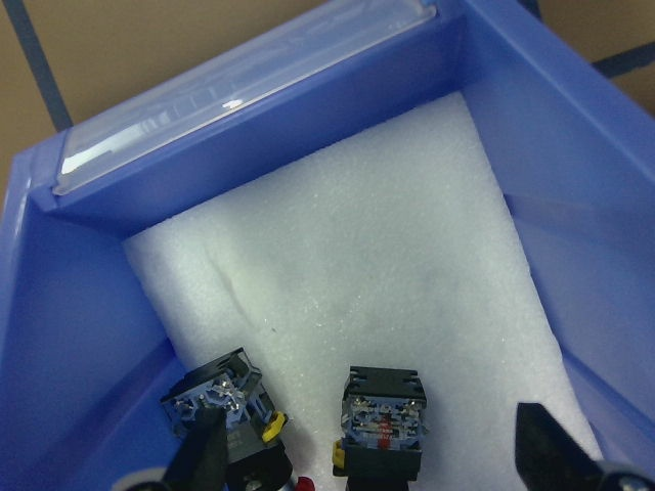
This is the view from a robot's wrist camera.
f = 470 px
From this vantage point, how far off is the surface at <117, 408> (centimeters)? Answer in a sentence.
From the viewpoint of this photo, the surface at <117, 408> is 18.1 centimeters away.
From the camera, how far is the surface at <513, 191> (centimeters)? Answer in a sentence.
Seen from the camera, the surface at <513, 191> lies at a depth of 19.9 centimeters.
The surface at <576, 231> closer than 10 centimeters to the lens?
No.
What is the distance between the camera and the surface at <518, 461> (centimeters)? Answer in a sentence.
The surface at <518, 461> sits 14.3 centimeters from the camera.
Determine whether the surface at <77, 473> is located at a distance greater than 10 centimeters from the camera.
Yes.
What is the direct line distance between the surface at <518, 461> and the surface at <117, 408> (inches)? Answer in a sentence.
As the crow flies, the surface at <518, 461> to the surface at <117, 408> is 5.7 inches.
